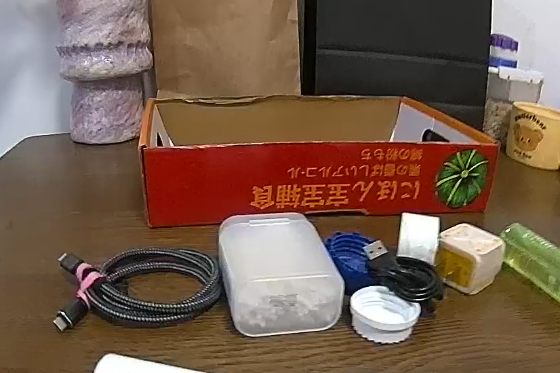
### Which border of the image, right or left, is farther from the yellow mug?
left

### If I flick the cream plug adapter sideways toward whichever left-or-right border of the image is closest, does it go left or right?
right

